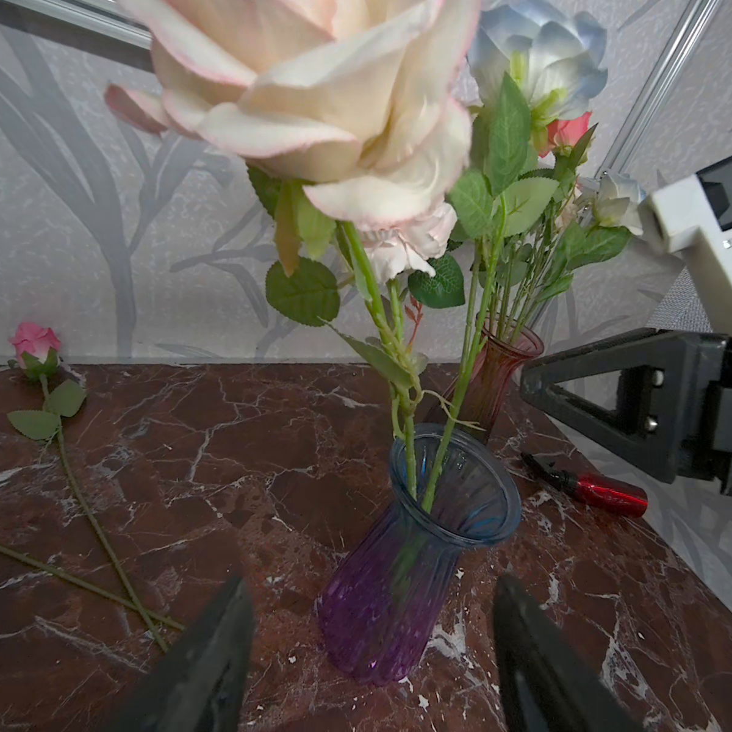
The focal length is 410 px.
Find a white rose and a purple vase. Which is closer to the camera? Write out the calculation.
White rose: at (314, 85), depth ≈ 7.2 cm
Purple vase: at (383, 598), depth ≈ 32.7 cm
Comparison: 7.2 < 32.7
Answer: white rose
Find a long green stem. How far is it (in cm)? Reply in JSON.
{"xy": [74, 484], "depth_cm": 42.9}
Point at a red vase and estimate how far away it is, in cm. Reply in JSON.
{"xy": [501, 357], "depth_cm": 54.2}
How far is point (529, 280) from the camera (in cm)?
58.0
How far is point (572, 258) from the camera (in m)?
0.531
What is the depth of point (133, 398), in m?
0.548
